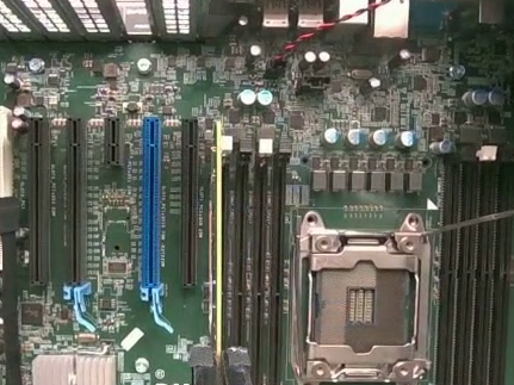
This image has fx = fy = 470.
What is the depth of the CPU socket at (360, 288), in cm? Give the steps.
Physical size ≈ 8.3 cm
Opposite edges: (360, 381), (361, 231)
Size in pixels = √((361 − 360)² + (381 − 231)²) = 150 px
Distance from the camera = focal length × physical size / size in pixels = 470 × 8.3 / 150 = 26.0 cm
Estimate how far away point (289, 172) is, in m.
0.26
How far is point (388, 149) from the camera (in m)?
0.26
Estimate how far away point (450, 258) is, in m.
0.26
